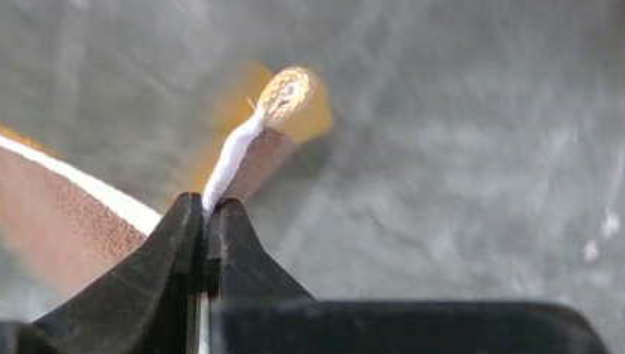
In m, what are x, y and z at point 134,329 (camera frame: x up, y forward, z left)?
(-0.017, 0.072, 0.020)

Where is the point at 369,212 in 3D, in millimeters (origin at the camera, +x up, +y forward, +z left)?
(-18, 356, -29)

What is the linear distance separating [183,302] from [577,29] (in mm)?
294

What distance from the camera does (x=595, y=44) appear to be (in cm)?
32.3

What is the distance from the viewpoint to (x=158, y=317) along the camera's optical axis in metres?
0.078

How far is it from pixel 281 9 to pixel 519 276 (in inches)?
7.51

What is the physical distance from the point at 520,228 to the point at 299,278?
0.387ft

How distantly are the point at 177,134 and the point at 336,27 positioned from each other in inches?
4.55

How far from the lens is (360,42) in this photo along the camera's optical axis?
0.358m

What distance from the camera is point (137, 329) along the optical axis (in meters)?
0.071

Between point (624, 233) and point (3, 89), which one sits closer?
point (624, 233)

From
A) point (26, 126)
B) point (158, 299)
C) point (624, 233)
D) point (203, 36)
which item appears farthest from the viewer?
point (26, 126)

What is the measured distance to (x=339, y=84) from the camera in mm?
361

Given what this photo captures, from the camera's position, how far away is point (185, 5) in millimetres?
392

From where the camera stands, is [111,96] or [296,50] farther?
[111,96]

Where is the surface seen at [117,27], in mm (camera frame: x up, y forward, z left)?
(97, 407, 127)

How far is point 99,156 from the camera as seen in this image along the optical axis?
410mm

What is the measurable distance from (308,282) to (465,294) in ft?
0.271

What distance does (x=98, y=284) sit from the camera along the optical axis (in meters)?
0.089

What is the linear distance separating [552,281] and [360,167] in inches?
4.23

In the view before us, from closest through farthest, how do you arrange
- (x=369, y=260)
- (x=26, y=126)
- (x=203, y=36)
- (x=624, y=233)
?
(x=624, y=233) → (x=369, y=260) → (x=203, y=36) → (x=26, y=126)

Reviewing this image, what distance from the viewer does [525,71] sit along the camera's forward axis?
332mm

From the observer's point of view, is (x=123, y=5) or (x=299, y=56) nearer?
(x=299, y=56)
